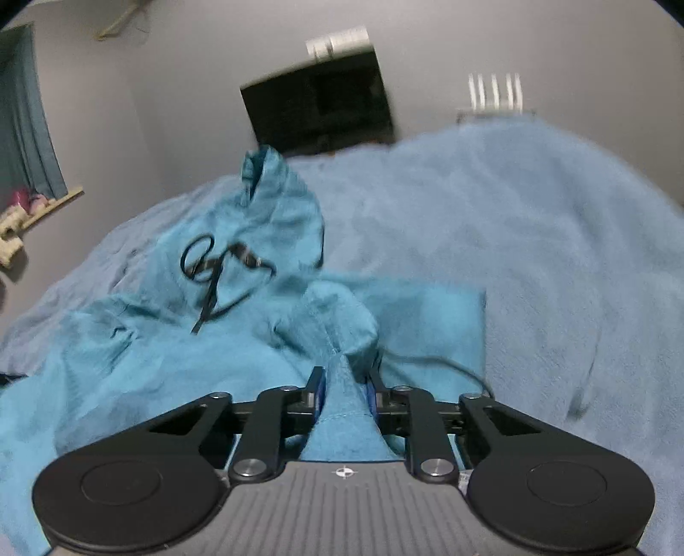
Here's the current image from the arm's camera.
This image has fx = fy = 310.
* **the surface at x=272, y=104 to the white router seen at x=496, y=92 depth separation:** 0.37 meters.
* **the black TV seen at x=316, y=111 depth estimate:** 1.63 meters.
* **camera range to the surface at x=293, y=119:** 1.70 meters.
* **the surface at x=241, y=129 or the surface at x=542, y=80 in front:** The surface at x=542, y=80.
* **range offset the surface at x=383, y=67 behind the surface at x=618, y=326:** 1.27 meters.
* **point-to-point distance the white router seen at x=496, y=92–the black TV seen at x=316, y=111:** 1.01 meters.
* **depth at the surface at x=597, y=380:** 0.14 meters.
